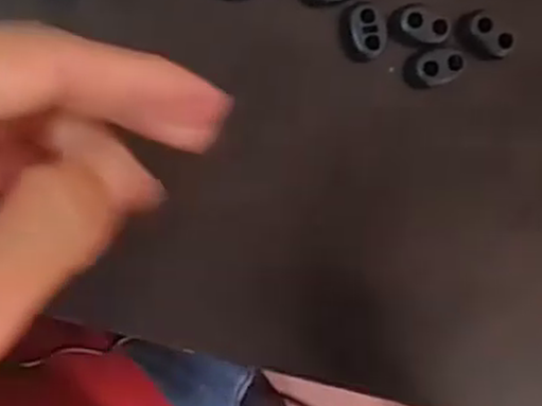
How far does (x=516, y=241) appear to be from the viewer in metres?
0.34

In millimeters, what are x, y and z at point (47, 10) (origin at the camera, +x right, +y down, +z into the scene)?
(-82, -71, 269)

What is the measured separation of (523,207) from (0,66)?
0.24 meters

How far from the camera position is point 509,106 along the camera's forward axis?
0.33 meters

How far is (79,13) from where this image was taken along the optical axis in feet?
0.90

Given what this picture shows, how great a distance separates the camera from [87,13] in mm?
275

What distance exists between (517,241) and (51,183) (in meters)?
0.23

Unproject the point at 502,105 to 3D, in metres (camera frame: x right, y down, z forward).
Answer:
(0.090, -0.040, 0.326)

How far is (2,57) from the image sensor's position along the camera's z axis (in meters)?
0.15

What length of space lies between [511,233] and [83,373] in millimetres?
204

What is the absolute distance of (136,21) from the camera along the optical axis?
285 mm

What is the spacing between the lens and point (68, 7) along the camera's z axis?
0.27 metres

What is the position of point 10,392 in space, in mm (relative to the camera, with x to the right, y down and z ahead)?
(-105, 77, 301)

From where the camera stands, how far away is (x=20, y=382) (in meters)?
0.32

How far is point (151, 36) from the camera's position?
28.8 cm

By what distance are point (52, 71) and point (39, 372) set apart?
21.7 centimetres
